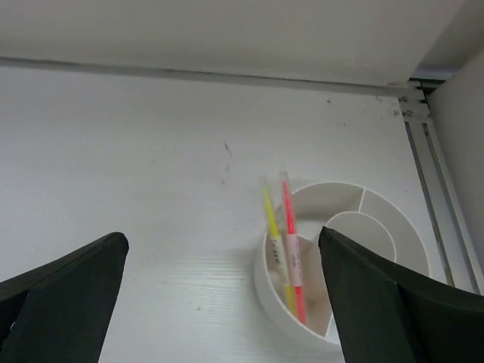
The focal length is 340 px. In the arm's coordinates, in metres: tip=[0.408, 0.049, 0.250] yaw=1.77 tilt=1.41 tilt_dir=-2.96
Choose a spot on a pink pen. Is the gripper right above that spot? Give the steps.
Pink pen: pixel (292, 242)
Spot straight below the gripper: (213, 327)
Offset right in the image ≈ 0.065 m
Offset up in the image ≈ 0.053 m
Image right, in the arm's axes = (cos(yaw), sin(yaw)) = (cos(1.77), sin(1.77)) = (-0.198, 0.980)
Image up, in the arm's axes = (-sin(yaw), cos(yaw)) = (-0.980, -0.198)
Move = offset right × image right + offset up × image up = 0.065 × (-0.198, 0.980) + 0.053 × (-0.980, -0.198) = (-0.065, 0.053) m
Target = tip + move = (0.408, 0.049) + (-0.065, 0.053) = (0.343, 0.102) m
Distance to move = √((-0.065)² + 0.053²) = 0.084 m
Lined up (within 0.02 m)? 0.084 ≥ 0.02, so no
